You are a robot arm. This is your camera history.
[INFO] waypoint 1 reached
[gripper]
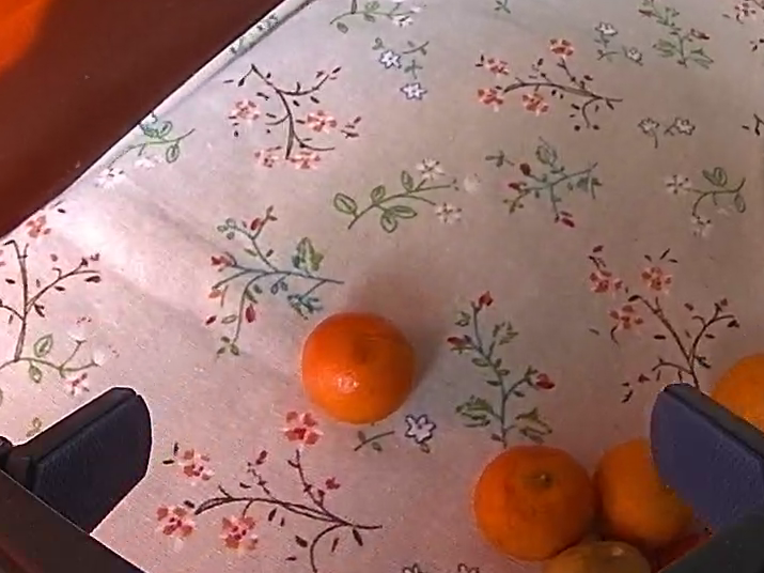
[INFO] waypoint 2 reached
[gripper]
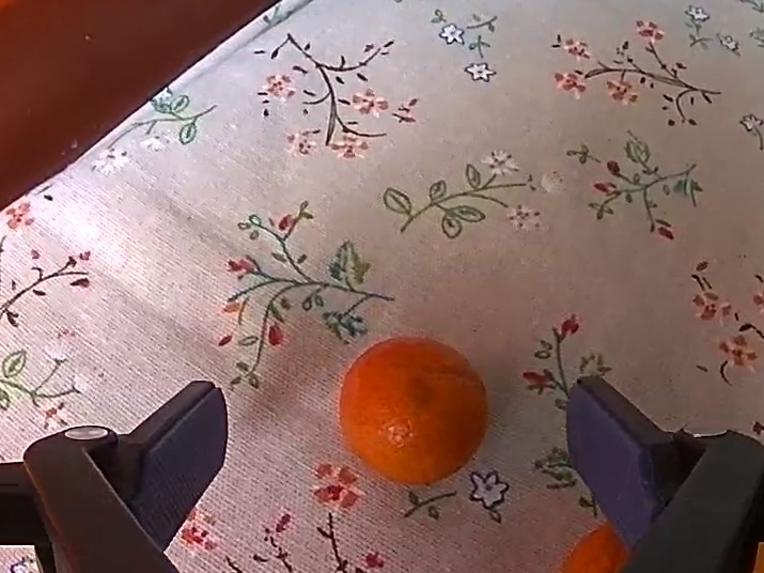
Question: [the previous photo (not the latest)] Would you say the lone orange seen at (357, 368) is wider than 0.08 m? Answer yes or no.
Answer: No

